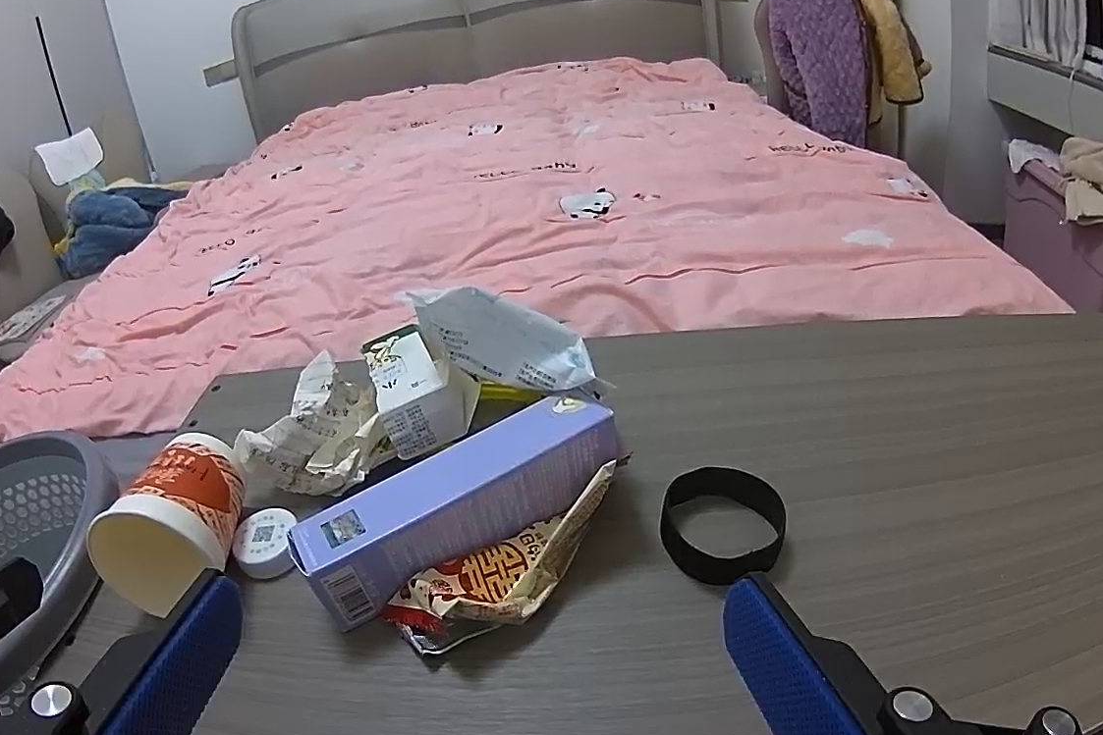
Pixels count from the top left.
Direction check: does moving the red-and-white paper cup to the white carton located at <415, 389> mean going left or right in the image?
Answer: right
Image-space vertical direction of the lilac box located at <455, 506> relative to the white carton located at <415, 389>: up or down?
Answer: down
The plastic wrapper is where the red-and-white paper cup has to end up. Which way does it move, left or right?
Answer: right
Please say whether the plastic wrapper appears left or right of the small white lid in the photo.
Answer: right
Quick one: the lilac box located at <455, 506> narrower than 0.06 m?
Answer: yes
